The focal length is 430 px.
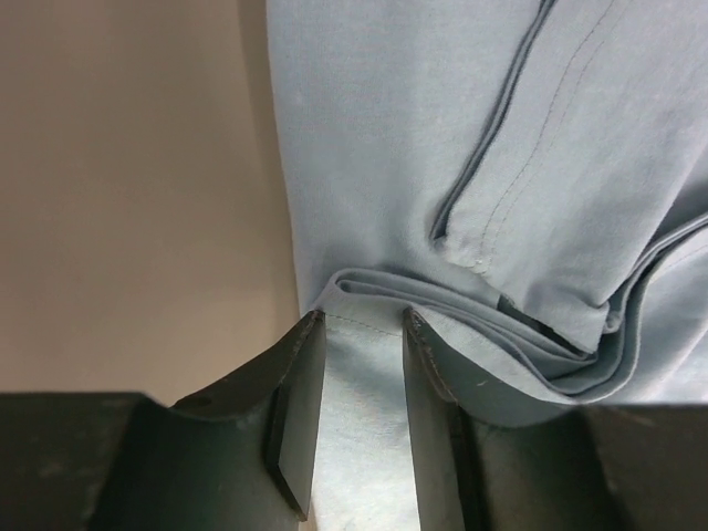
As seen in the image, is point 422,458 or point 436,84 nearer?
point 422,458

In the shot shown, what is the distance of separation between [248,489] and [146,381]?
4.56 inches

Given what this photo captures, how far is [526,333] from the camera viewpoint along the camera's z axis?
16.6cm

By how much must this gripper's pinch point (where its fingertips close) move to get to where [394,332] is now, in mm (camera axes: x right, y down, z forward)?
(11, 4, 3)

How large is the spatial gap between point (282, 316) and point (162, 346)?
43 millimetres

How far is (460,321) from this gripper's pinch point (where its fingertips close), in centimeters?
3.5

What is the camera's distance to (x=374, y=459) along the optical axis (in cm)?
17.9

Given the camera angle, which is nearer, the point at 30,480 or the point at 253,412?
the point at 30,480

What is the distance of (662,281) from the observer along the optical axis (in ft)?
0.604

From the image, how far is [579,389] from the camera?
6.69 inches

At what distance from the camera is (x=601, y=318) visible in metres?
0.164

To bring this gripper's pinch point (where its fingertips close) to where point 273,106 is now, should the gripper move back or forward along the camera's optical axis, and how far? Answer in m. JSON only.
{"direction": "back", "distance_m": 0.026}

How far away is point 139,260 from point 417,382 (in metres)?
0.095

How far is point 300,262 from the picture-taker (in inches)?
5.59

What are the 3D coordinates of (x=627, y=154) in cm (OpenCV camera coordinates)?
(9.9, -4.1, 15.7)

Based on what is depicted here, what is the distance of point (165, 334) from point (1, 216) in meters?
0.058

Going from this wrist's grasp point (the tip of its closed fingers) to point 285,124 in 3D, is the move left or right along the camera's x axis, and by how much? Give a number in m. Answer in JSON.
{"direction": "left", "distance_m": 0.022}

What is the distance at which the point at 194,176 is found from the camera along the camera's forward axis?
12.7 cm

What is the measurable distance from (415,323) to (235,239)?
6.4 cm

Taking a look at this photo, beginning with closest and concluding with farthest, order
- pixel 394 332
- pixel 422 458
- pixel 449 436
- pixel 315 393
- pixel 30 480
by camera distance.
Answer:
1. pixel 30 480
2. pixel 449 436
3. pixel 422 458
4. pixel 315 393
5. pixel 394 332

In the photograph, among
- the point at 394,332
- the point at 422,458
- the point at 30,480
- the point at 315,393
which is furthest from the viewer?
the point at 394,332

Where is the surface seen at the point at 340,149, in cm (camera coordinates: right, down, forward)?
(-0.6, -3.5, 12.9)

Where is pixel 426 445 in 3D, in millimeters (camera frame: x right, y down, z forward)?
(13, 35, 85)

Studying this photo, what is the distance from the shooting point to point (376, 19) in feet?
0.376

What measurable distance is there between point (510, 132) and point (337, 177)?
2.21 inches

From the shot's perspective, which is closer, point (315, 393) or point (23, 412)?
point (23, 412)

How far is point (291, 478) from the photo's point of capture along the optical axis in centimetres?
8.1
